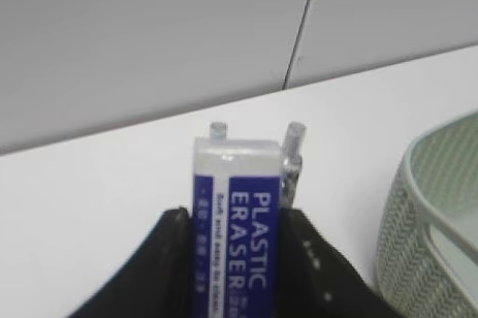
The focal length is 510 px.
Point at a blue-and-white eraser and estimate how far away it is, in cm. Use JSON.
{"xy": [235, 171], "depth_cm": 10.8}
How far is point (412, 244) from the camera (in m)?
0.205
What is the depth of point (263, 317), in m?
0.111
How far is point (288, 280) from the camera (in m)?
0.098
